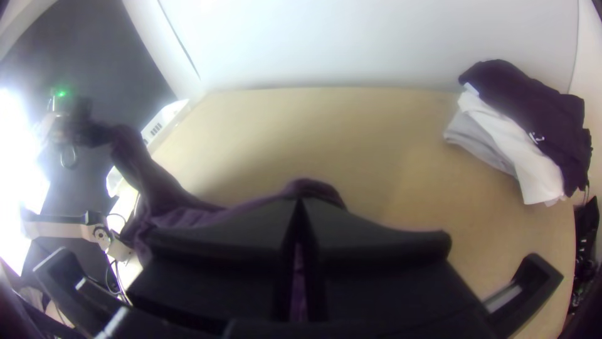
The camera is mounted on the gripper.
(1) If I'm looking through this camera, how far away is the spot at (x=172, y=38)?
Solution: around 106.4 cm
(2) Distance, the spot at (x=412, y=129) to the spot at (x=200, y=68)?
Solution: around 121.9 cm
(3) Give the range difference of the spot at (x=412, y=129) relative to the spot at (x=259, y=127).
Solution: around -17.0 cm
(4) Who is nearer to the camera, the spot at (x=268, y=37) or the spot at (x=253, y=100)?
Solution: the spot at (x=253, y=100)
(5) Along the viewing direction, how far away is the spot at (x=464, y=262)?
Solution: around 19.3 cm
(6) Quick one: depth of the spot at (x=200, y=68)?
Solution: around 116.1 cm
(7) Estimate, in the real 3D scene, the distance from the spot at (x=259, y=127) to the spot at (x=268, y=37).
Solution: around 44.7 cm
